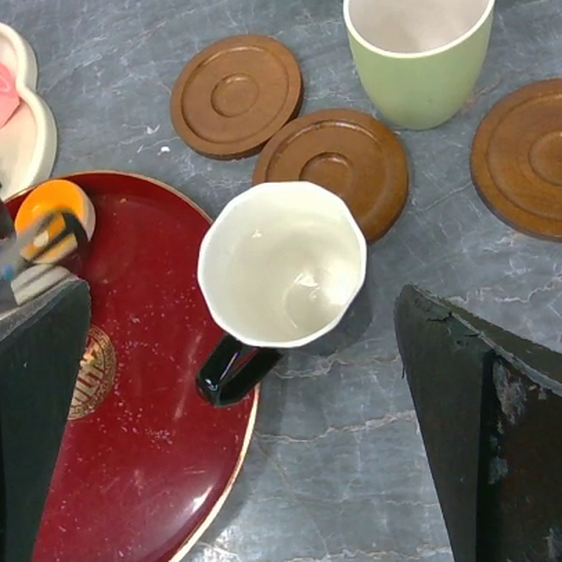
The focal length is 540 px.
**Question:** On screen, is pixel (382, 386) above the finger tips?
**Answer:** nope

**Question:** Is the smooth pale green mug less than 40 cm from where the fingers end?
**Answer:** yep

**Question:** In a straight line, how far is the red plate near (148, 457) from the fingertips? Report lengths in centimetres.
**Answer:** 25.7

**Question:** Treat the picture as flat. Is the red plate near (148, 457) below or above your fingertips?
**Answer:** below

